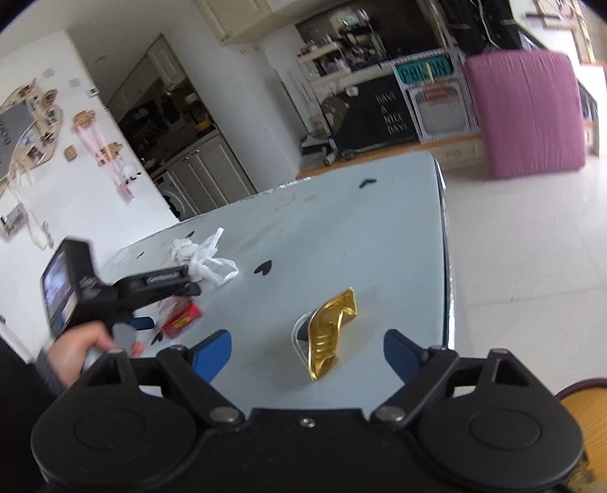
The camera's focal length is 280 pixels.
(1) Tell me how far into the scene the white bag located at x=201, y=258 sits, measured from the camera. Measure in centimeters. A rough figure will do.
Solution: Approximately 36 centimeters.
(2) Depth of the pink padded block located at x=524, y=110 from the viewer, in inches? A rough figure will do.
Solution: 41 inches from the camera.
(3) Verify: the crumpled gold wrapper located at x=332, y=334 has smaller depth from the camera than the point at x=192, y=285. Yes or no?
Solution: yes
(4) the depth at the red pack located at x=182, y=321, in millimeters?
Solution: The camera is 309 millimeters from the red pack located at x=182, y=321.
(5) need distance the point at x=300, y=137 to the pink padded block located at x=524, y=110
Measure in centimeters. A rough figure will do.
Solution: Around 173 centimeters, point to point.
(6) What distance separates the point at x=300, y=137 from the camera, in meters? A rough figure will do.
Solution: The point at x=300, y=137 sits about 2.21 meters away.
